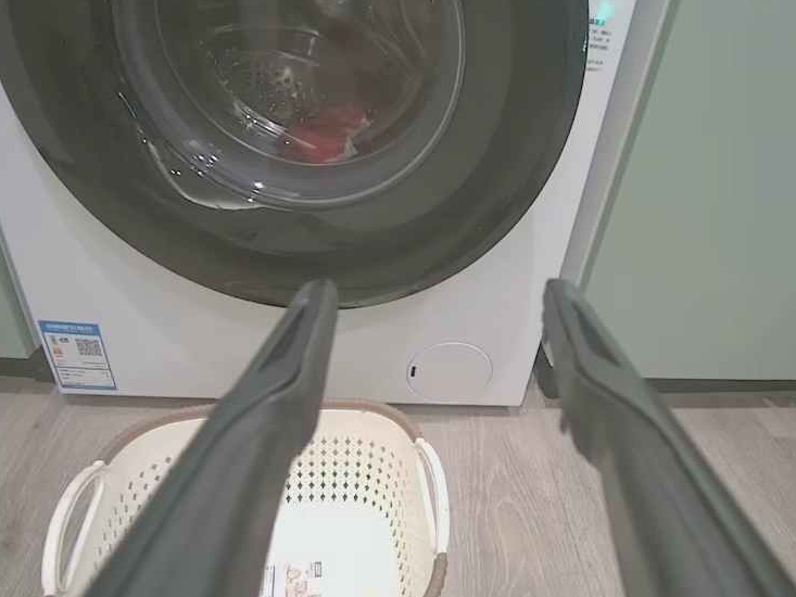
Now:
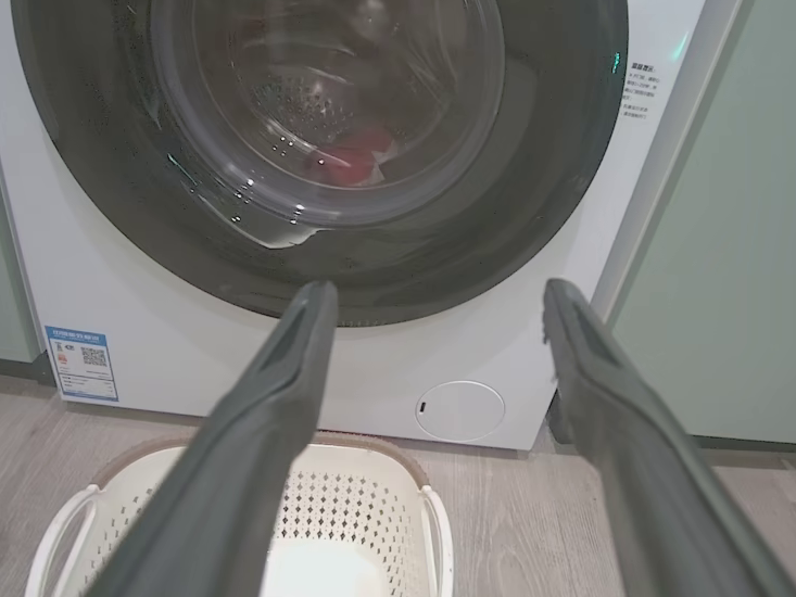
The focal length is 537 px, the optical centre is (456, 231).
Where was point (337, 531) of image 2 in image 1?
[339, 492]
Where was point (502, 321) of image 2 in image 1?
[487, 288]
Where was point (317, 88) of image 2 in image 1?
[286, 72]
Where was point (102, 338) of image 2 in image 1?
[95, 328]
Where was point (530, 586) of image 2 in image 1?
[527, 530]
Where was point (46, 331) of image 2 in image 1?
[39, 326]
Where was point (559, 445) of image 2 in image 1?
[549, 400]
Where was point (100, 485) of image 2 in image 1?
[106, 461]
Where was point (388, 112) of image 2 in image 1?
[354, 84]
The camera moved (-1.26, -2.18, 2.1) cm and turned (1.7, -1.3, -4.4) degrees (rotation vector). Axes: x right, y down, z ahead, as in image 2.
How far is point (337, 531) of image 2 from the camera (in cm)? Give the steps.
Match in image 1: (339, 492)
Lens distortion: small
Without the rotation = (339, 492) rotated by (-1.7, 1.3, 4.4) degrees = (330, 501)
Disparity in y = 501 − 531 = -30 px
Pixels from centre = 501 − 231 = 270 px
Depth = (focal length × move down − pixels from centre × move ahead) / disparity = (537 × (-2.18) − 270 × 2.1) / (-30) = (-1170.66 − 567) / (-30) = -1737.66 / (-30) = 57.9 cm
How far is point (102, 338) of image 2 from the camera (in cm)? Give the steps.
Match in image 1: (95, 328)
Lens distortion: small
Without the rotation = (95, 328) rotated by (-1.7, 1.3, 4.4) degrees = (104, 316)
Disparity in y = 316 − 338 = -22 px
Pixels from centre = 316 − 231 = 85 px
Depth = (focal length × move down − pixels from centre × move ahead) / disparity = (537 × (-2.18) − 85 × 2.1) / (-22) = (-1170.66 − 178.5) / (-22) = -1349.16 / (-22) = 61.3 cm
